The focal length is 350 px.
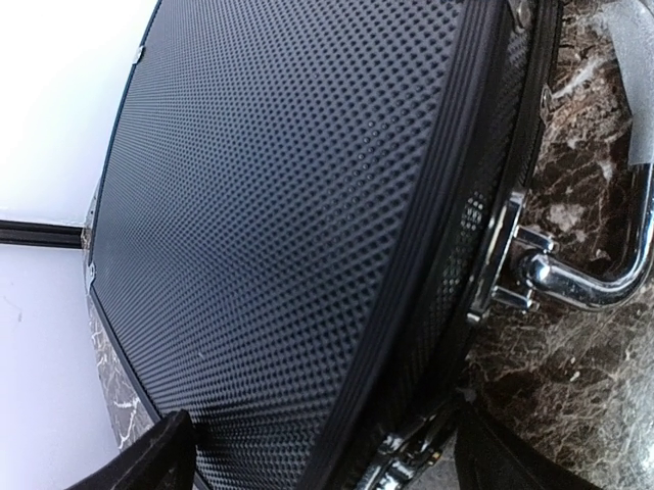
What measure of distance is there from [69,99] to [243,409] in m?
0.449

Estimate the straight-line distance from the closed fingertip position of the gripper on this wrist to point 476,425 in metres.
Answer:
0.043

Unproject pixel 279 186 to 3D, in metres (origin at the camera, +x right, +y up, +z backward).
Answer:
(-0.008, 0.013, -0.074)

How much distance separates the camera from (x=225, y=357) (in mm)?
83

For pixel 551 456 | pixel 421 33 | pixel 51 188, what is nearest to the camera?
pixel 421 33

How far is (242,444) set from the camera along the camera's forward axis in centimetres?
7.8

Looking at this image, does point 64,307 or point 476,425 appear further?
point 64,307

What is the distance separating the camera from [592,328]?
7.7cm

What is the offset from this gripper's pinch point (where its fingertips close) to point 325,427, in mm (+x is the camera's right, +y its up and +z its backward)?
(-1, 19, 31)

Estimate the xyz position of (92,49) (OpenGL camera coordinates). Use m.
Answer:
(-0.259, 0.226, -0.300)

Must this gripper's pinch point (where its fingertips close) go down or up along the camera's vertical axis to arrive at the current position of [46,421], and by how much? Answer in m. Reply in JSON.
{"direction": "down", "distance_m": 0.183}

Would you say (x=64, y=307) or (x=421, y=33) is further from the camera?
(x=64, y=307)

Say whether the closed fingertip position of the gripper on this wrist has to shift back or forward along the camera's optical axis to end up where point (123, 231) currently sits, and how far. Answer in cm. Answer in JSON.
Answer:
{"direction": "forward", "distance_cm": 5.1}

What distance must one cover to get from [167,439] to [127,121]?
0.155 meters

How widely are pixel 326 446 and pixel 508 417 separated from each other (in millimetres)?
67

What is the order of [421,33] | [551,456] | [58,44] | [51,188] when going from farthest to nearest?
[51,188], [58,44], [551,456], [421,33]

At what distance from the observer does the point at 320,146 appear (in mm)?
67

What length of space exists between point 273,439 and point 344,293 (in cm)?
3.9

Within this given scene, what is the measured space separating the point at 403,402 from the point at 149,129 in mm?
138

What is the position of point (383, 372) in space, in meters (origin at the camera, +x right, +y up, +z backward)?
(0.011, -0.021, -0.056)

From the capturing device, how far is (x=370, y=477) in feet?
0.218

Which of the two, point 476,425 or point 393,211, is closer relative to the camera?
point 393,211

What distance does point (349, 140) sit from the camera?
0.063 meters

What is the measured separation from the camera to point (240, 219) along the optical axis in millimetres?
83

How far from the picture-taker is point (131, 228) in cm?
13.6

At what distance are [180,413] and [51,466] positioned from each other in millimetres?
445

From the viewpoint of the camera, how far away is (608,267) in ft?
0.246
